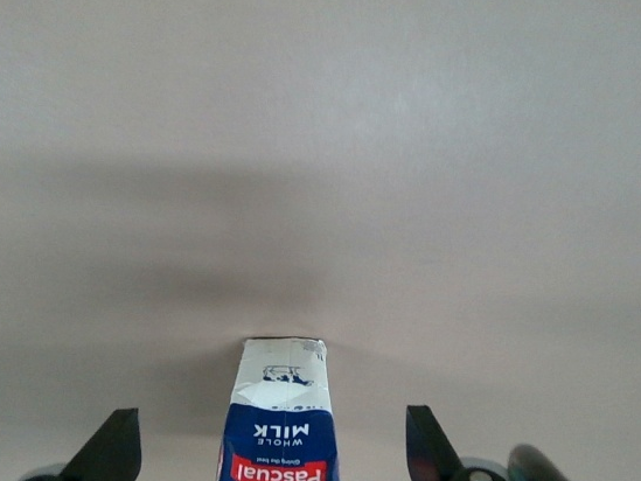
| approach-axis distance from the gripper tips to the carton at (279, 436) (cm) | 8.3 |
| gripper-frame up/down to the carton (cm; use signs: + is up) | -5.5 |
